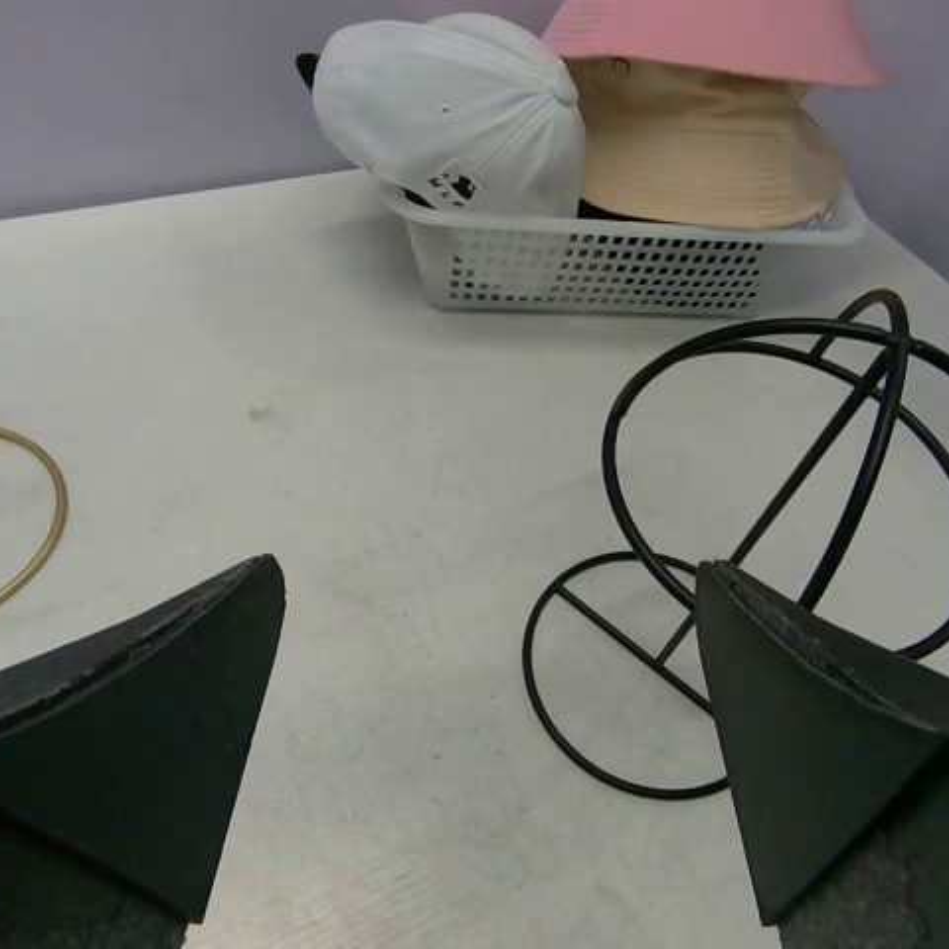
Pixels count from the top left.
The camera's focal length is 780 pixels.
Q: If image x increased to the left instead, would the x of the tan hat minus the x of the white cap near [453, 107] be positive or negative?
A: negative
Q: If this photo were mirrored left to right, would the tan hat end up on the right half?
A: no
